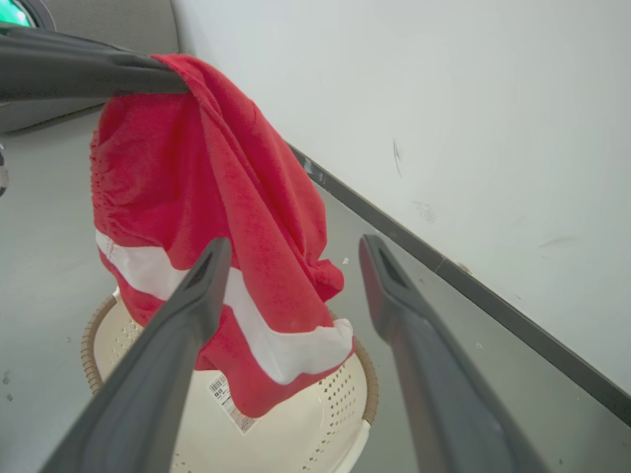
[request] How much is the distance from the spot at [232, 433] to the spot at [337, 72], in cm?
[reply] 56.8 centimetres
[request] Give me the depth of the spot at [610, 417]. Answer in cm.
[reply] 48.5 centimetres
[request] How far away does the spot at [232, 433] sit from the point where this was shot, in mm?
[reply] 402 millimetres
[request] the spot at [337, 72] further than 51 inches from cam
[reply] no
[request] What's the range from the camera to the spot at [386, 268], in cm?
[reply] 8.9 centimetres
